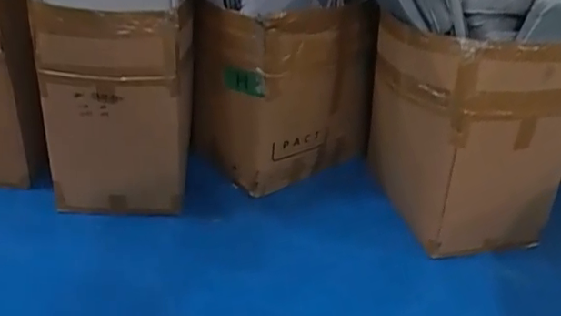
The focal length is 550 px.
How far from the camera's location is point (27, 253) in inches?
68.91

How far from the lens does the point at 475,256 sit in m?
1.700

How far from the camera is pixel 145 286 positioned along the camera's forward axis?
1684mm

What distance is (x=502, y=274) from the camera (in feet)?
5.410

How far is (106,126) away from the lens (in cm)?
159.7

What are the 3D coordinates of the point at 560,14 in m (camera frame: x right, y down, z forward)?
(0.702, -0.360, 1.379)

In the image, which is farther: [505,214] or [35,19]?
[505,214]

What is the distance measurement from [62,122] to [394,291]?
105.4 centimetres

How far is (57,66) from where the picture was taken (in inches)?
55.15

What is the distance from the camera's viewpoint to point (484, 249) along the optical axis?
1724 millimetres

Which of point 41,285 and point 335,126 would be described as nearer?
point 41,285

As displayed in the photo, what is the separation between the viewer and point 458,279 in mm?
1628

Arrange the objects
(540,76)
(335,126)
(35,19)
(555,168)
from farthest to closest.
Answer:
(335,126) > (555,168) > (540,76) > (35,19)

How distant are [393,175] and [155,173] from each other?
2.509ft

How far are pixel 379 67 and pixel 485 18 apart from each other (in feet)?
1.616

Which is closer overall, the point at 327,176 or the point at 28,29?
the point at 28,29

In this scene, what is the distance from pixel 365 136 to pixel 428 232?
519mm

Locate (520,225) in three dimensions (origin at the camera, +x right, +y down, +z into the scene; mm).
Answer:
(756, 212, 1733)

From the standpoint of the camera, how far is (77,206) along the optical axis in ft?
5.800

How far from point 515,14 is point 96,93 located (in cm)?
114.2

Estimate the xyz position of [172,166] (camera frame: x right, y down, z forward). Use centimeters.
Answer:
(-34.0, 2.6, 174.6)

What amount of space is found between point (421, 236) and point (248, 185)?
0.604 metres

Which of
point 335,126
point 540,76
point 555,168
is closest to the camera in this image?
point 540,76
